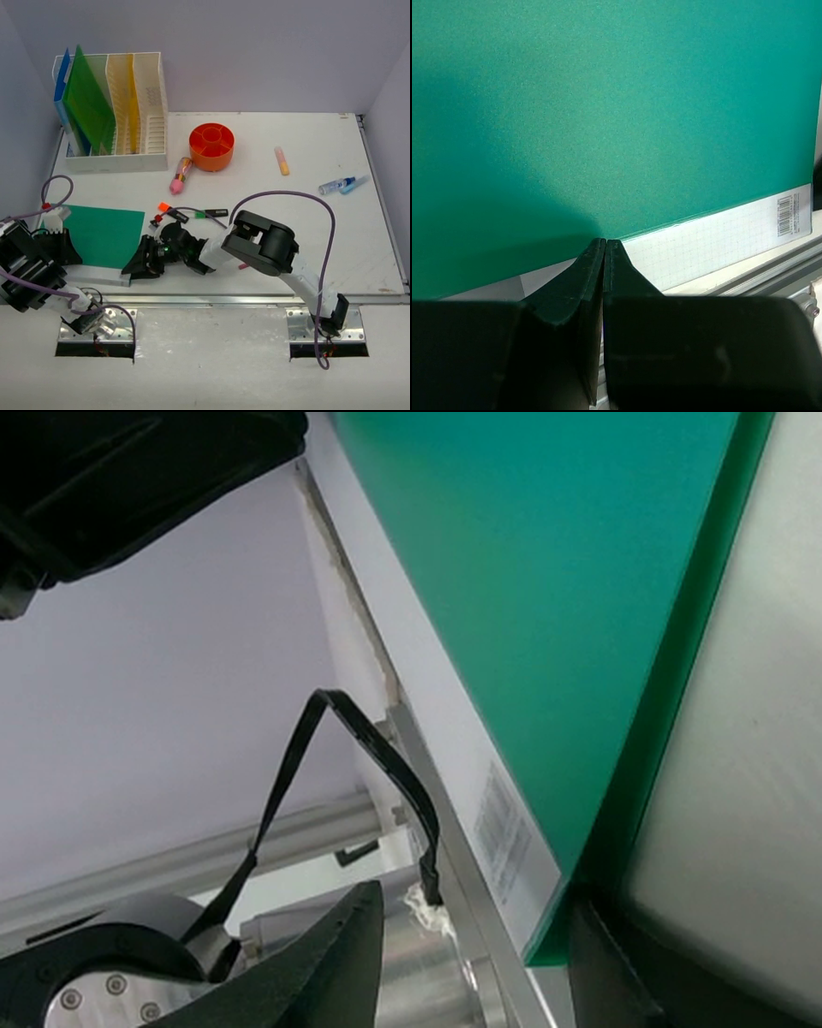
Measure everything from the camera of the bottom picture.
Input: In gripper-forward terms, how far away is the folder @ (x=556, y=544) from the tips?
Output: roughly 1.5 centimetres
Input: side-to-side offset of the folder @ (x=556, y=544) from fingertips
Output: 1.3 centimetres to the right
